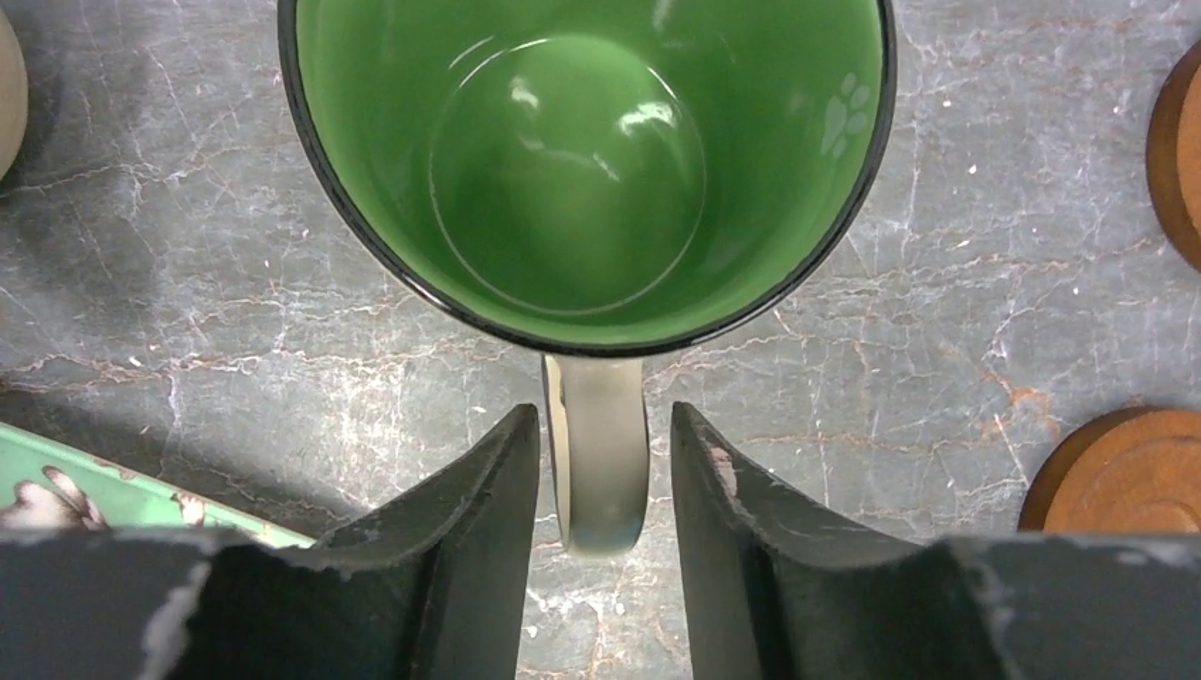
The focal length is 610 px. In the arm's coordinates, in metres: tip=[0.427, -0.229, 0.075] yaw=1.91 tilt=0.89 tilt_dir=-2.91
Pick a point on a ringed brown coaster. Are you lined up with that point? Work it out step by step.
Ringed brown coaster: pixel (1115, 485)
Where the gripper would land if lowered straight down: (579, 396)
Error right in the picture ≈ 0.201 m
Error up in the picture ≈ -0.037 m
Picture right, in the arm's axes = (cos(yaw), sin(yaw)) = (cos(1.91), sin(1.91)) = (-0.333, 0.943)
Picture up, in the arm's axes = (-sin(yaw), cos(yaw)) = (-0.943, -0.333)
Move = error right · picture right + error up · picture up = 0.201 · (-0.333, 0.943) + (-0.037) · (-0.943, -0.333) = (-0.032, 0.202) m
Goal = tip + move = (0.427, -0.229) + (-0.032, 0.202) = (0.395, -0.027) m
Distance to move = √((-0.032)² + 0.202²) = 0.205 m
Lined up (within 0.02 m)? 0.205 ≥ 0.02, so no
